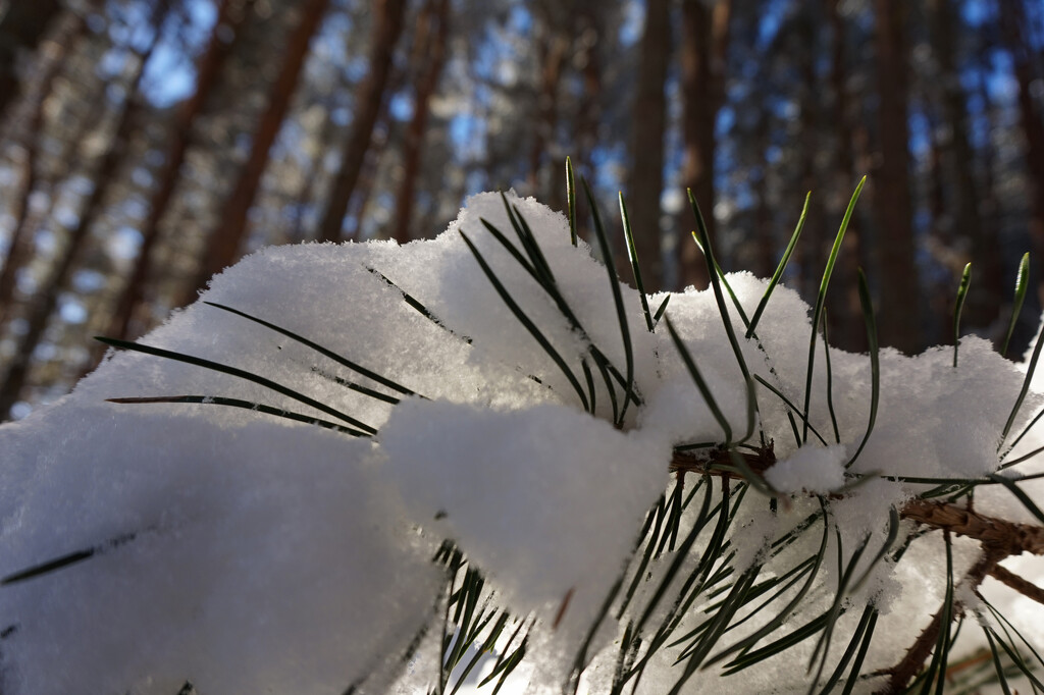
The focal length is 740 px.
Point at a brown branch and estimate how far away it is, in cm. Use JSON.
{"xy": [936, 626], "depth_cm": 15.1}
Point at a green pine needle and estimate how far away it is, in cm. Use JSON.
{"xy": [823, 298], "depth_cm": 13.9}
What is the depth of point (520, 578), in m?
0.102
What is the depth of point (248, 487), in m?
0.120
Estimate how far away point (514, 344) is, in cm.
13.2
